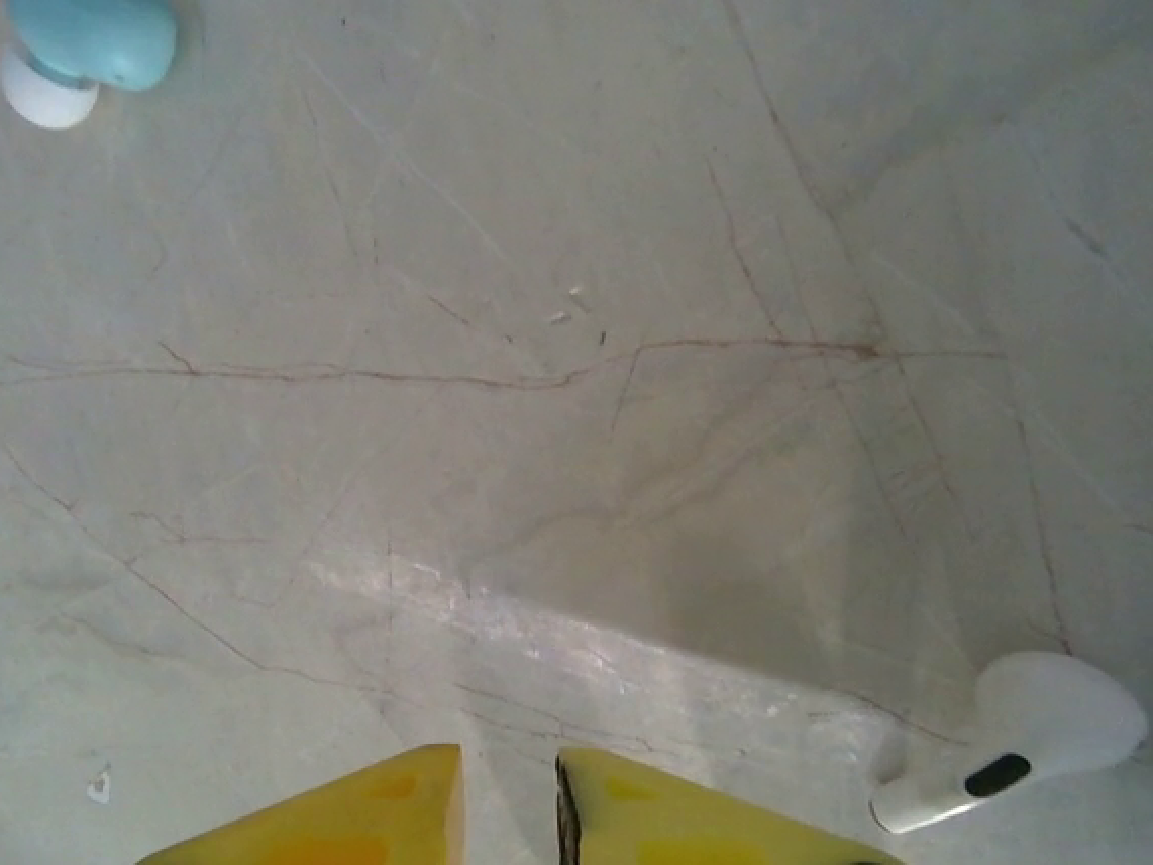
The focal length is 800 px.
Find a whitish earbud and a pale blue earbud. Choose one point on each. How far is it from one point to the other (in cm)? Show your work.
Whitish earbud: at (1024, 740), depth ≈ 9.9 cm
Pale blue earbud: at (87, 45), depth ≈ 10.1 cm
Offset across the image ≈ 14.8 cm
Depth offset = 10.1 − 9.9 = 0.2 cm
Distance = √(offset across the image² + depth offset²) = √(14.8² + 0.2²) = 14.8 cm
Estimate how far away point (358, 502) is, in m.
0.121
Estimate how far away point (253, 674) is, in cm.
13.7
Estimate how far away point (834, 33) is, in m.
0.085
